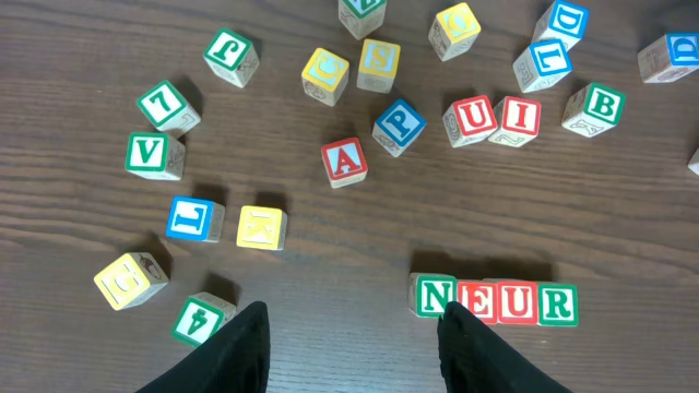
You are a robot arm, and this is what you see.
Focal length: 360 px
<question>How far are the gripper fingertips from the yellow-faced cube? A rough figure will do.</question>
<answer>Approx. 0.18 meters.</answer>
